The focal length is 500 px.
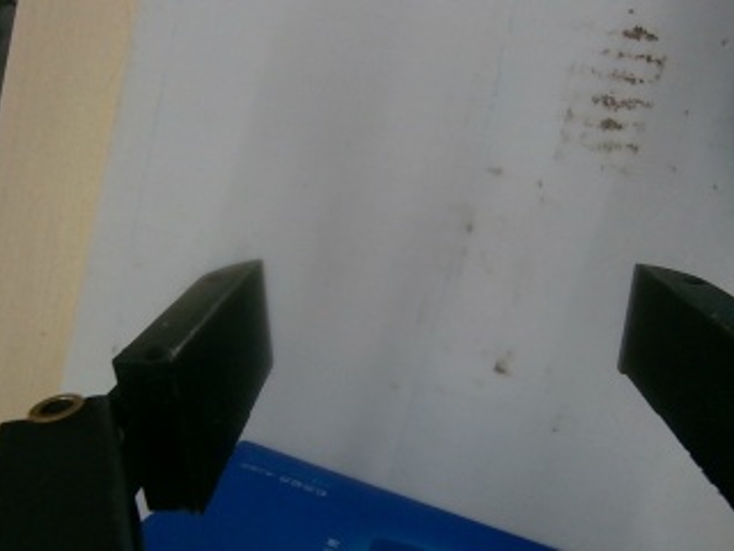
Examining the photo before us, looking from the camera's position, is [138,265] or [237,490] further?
[138,265]

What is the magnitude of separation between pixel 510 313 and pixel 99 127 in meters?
0.268

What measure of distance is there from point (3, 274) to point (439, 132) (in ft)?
0.969

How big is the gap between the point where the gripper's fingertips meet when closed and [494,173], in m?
0.160

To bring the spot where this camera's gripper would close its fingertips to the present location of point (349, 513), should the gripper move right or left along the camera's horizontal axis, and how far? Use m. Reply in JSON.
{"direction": "left", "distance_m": 0.025}

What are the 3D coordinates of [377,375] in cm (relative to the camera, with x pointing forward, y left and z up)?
(27.1, -0.6, -5.4)

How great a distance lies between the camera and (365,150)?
0.264 m

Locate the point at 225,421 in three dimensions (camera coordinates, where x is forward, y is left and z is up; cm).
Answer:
(8.6, 2.4, -2.5)

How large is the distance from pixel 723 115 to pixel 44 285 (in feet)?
1.316

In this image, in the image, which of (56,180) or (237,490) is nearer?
(237,490)

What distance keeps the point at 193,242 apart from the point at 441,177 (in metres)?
0.143

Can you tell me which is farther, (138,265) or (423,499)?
(138,265)

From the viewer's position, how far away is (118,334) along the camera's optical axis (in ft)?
0.985

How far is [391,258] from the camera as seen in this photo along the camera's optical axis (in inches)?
10.45

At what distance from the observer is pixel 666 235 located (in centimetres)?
23.8

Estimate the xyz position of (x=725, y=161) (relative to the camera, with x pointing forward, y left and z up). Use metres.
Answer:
(0.231, -0.175, 0.055)

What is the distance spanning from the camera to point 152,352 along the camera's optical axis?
2.86 inches

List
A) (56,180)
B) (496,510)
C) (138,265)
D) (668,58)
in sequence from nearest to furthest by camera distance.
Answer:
(668,58) → (496,510) → (138,265) → (56,180)

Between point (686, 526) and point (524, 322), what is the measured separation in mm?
135

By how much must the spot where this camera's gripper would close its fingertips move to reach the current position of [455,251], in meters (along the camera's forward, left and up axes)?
(0.146, -0.030, 0.020)

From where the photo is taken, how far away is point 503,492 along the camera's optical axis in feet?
0.860

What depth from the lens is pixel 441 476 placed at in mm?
268

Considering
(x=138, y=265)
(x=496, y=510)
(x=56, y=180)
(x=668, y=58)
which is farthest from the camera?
(x=56, y=180)

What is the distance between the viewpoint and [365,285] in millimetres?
269

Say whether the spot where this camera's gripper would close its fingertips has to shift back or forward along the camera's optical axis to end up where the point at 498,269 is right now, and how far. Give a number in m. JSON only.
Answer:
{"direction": "forward", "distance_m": 0.142}

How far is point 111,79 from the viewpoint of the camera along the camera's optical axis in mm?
307

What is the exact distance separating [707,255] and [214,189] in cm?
26.0
